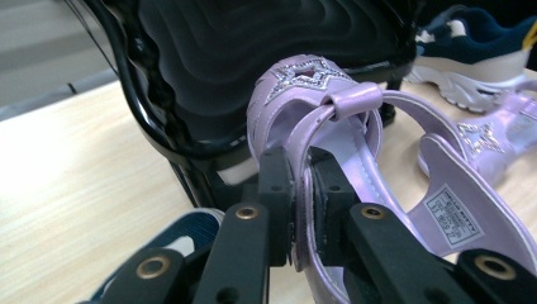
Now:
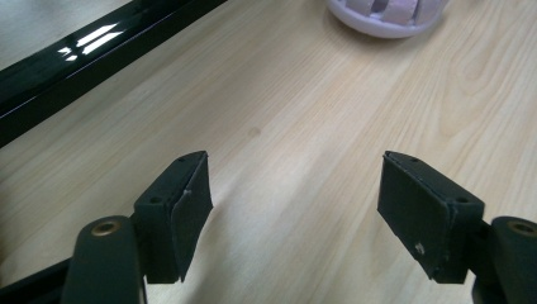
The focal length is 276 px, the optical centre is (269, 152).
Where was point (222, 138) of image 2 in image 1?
hidden
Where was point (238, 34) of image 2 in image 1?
hidden
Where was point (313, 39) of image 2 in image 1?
[406, 181]
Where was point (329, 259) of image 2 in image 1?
out of view
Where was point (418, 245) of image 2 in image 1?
on the gripper
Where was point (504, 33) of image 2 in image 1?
out of view
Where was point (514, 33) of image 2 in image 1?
out of view
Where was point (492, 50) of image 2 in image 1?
out of view
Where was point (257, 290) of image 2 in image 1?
out of view
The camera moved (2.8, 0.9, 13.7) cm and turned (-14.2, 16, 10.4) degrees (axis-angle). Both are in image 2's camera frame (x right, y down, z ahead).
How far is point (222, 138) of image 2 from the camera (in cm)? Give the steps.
In image 1: hidden, so can't triangulate
Depth ≈ 13.8 cm
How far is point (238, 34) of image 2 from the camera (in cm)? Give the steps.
In image 1: hidden, so can't triangulate
Depth ≈ 17.4 cm
